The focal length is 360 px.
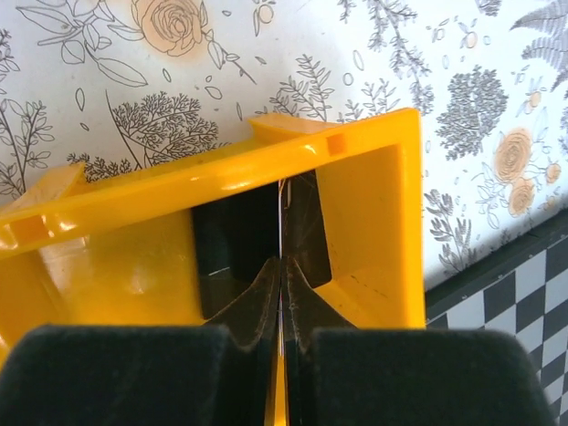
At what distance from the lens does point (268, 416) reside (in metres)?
0.068

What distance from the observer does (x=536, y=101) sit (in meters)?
0.260

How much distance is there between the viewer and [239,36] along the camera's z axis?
0.551 feet

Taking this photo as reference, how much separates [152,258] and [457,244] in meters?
0.220

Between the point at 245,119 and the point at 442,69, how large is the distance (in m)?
0.129

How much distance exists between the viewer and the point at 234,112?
177 millimetres

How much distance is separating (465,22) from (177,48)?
0.172 meters

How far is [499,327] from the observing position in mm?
293

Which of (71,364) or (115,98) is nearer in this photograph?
(71,364)

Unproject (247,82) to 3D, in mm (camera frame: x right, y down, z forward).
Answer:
(-18, -64, 176)

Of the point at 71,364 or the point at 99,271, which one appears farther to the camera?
the point at 99,271

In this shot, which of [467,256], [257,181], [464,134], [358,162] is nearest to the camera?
[257,181]

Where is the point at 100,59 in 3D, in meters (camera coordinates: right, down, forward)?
(-0.076, -0.064, 0.149)

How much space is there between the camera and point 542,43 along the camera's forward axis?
0.246 meters

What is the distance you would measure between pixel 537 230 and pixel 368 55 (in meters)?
0.221

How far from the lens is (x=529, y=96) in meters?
0.256

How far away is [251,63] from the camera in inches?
6.83

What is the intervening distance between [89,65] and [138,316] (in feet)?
0.397

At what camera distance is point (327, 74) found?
0.625 ft

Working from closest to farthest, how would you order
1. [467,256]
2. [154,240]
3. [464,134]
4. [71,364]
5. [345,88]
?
[71,364], [154,240], [345,88], [464,134], [467,256]

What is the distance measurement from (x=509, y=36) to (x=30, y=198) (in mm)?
280

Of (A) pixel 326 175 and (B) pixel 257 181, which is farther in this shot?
(A) pixel 326 175

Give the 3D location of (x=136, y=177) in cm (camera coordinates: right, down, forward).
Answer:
(-6.7, -1.6, 16.2)
